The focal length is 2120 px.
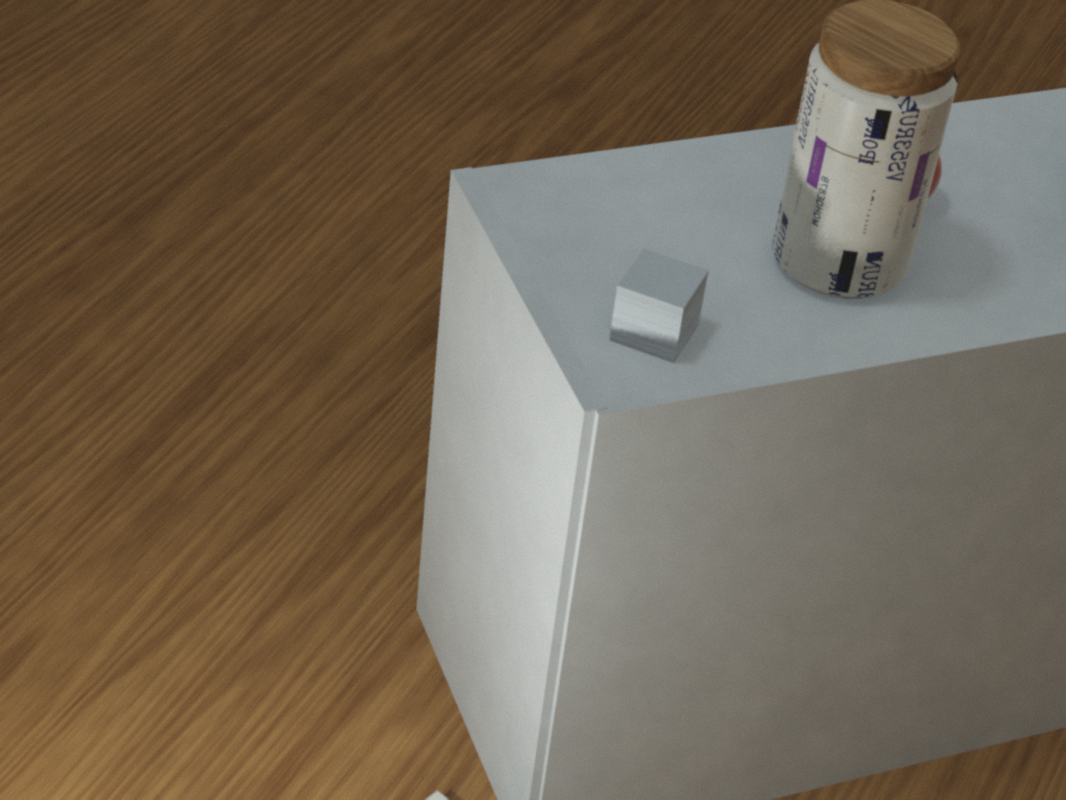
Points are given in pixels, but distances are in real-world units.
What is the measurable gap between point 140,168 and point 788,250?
763 millimetres

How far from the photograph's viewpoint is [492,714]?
123.0 cm

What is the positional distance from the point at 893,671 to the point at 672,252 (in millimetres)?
298

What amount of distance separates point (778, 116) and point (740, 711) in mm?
763

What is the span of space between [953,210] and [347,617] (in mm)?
466

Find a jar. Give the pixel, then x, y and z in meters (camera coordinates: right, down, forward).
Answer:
(865, 148), at (0.159, -0.120, 1.014)

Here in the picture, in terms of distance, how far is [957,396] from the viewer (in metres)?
1.080

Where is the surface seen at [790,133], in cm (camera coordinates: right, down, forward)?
(14.4, -14.9, 118.9)

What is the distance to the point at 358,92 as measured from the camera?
1.798 metres

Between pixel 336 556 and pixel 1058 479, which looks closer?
pixel 1058 479

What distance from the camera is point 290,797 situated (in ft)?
4.061

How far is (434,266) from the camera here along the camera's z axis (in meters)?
1.627

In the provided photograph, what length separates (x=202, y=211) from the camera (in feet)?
5.424

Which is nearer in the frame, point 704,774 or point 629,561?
point 629,561

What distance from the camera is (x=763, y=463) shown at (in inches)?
41.77

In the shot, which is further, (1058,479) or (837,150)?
(1058,479)

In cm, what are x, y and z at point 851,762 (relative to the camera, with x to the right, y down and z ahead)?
(19.1, 21.7, 127.2)

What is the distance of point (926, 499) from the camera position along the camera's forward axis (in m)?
1.127
